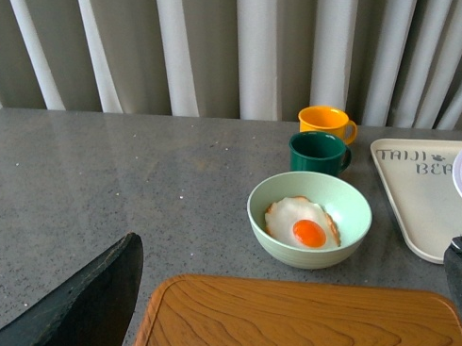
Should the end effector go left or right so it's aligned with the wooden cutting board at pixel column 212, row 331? left
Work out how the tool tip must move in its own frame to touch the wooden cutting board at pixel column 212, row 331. left by 4.6 cm, down by 21.1 cm and forward by 12.9 cm
